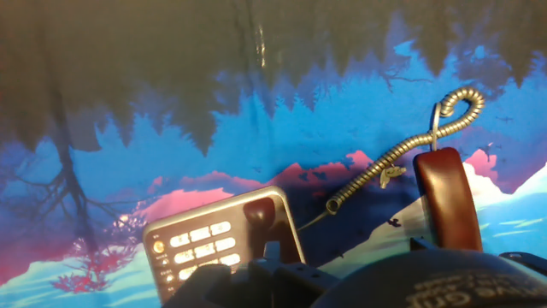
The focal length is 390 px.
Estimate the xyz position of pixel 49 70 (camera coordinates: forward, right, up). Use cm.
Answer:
(42.9, -25.3, 9.4)

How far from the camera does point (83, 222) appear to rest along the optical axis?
17.89 inches

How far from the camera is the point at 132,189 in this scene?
1.478ft

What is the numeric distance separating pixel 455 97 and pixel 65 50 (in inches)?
17.15

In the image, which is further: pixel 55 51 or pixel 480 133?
pixel 480 133

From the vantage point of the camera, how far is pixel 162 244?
1.408 ft

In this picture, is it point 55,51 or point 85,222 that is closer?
point 55,51

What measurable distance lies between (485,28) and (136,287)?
50.7 centimetres

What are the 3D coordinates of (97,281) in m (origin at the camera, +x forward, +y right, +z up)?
(0.465, -0.218, -0.151)

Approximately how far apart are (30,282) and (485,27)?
61.0 centimetres

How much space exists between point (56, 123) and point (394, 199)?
0.400 m

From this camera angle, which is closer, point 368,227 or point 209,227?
point 209,227

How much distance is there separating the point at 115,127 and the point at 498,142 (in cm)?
44.6

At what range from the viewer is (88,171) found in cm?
44.6

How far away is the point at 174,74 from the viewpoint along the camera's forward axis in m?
0.434

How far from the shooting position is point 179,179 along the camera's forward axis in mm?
450

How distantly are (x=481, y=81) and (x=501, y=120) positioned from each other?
5.2 centimetres

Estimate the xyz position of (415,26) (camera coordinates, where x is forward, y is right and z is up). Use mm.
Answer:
(437, 154, 145)

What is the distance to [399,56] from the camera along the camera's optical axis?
44.1 centimetres

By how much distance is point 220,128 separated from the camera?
44.4 centimetres

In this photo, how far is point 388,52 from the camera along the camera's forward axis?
0.440m
